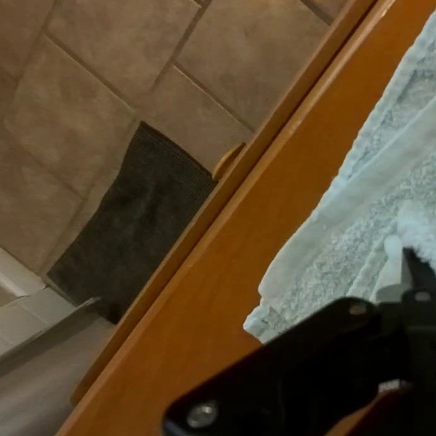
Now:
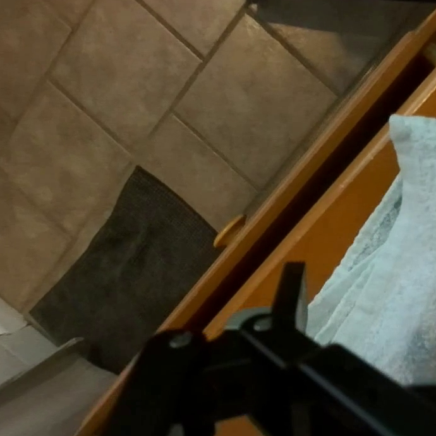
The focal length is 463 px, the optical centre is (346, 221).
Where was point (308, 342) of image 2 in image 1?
on the gripper
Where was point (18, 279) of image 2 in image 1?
[33, 241]
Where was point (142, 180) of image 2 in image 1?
[147, 136]
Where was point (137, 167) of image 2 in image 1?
[141, 123]
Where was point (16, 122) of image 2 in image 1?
[17, 81]
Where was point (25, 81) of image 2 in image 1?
[22, 37]
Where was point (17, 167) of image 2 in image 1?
[22, 128]
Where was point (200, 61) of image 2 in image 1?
[199, 6]
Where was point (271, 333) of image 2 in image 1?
on the gripper
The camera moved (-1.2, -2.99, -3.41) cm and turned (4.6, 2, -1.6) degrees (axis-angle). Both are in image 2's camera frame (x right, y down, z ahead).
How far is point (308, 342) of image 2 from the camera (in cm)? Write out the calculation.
Same point in image 1: it moves with the camera, so can't triangulate
Depth ≈ 10.7 cm
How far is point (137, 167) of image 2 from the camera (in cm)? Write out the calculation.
Same point in image 1: (141, 123)
Lens distortion: small
Corrected for the turn = (141, 123) rotated by (-4.6, -2, 1.6) degrees = (127, 154)
Parallax in y = 154 - 167 = -13 px
Pixels from centre = 154 - 221 = -67 px
Depth = (focal length × move down - pixels from centre × move ahead) / parallax = (463 × (-2.99) - (-67) × (-3.41)) / (-13) = (-1384.37 - 228.47) / (-13) = -1612.84 / (-13) = 124.1 cm
